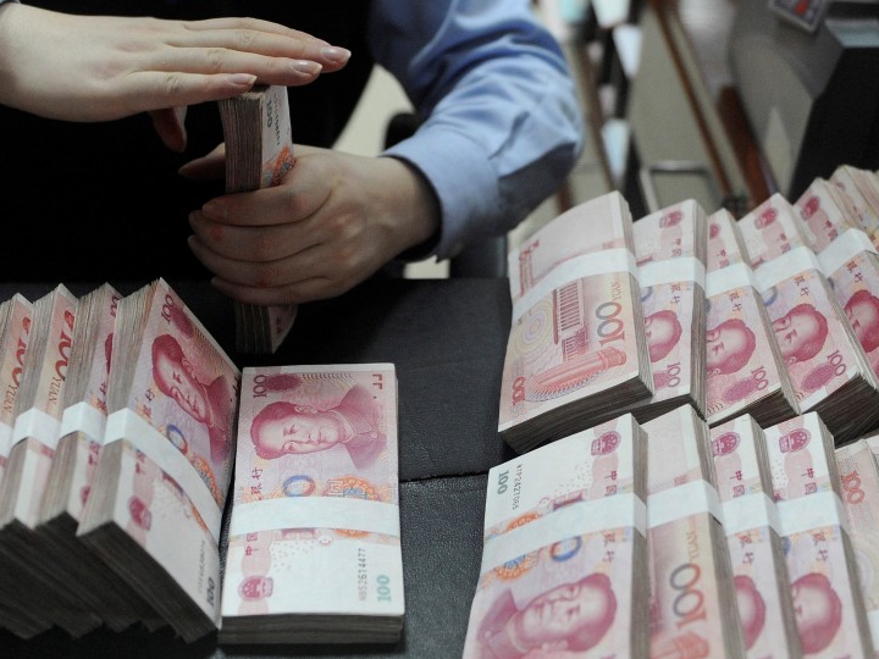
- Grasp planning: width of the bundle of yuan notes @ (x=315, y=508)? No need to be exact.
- Maybe 3 inches.
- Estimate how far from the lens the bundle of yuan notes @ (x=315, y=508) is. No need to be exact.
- 29 inches, roughly.
